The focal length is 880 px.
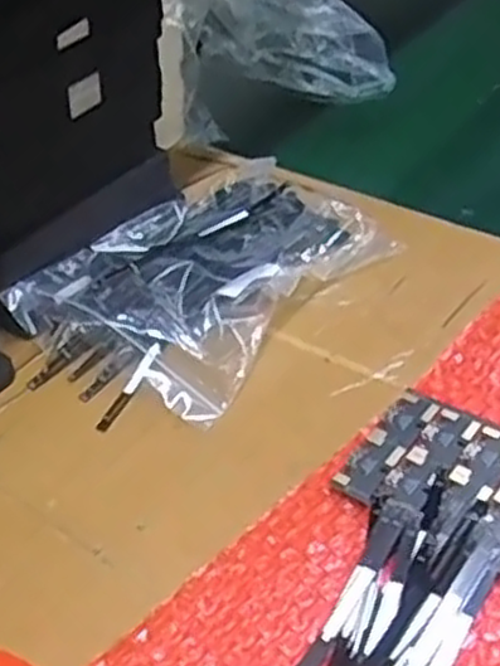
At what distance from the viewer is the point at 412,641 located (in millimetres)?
367

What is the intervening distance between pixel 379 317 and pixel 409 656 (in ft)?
0.75

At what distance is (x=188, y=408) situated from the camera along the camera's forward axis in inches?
18.68

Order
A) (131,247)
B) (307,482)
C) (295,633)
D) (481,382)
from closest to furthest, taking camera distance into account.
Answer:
(295,633), (307,482), (481,382), (131,247)

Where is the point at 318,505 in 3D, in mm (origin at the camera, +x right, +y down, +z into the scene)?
(32, 82, 423)

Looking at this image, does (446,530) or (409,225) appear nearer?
(446,530)

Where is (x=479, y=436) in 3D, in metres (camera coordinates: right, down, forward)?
(0.114, 0.052, 0.447)

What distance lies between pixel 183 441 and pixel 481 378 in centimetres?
16.3

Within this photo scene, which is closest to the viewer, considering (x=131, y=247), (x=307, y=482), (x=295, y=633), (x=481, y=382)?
(x=295, y=633)

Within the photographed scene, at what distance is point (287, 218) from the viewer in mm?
579

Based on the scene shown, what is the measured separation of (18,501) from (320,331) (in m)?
0.20

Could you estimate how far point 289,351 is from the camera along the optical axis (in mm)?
514

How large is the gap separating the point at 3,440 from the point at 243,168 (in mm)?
292

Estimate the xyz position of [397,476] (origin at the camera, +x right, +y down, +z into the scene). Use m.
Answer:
(0.071, 0.069, 0.430)

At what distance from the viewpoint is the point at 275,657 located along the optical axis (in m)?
0.37

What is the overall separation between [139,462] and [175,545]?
0.181ft

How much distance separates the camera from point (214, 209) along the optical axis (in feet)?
1.95

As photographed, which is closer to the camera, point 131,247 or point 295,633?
point 295,633

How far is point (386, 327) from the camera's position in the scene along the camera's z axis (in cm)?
53.2

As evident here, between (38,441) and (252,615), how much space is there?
157 millimetres

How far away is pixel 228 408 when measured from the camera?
474 mm

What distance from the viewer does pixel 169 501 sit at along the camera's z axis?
42.9cm
